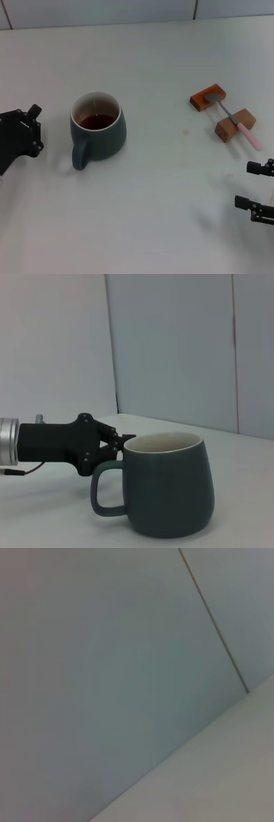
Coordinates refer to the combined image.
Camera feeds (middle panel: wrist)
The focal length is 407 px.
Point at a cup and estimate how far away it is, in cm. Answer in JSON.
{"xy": [166, 481], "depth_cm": 39.3}
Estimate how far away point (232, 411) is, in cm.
75.3
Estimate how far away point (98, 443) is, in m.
0.489
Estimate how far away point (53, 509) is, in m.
0.500
